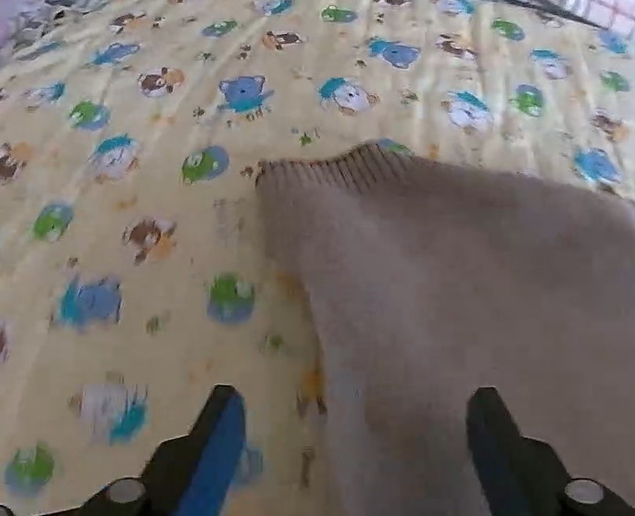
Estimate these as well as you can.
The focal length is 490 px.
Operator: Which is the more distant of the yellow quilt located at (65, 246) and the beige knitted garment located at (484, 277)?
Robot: the yellow quilt
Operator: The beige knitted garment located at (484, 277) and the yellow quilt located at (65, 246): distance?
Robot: 0.204 metres
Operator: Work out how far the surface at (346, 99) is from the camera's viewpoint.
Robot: 0.291 metres
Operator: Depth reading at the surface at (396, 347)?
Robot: 0.167 metres
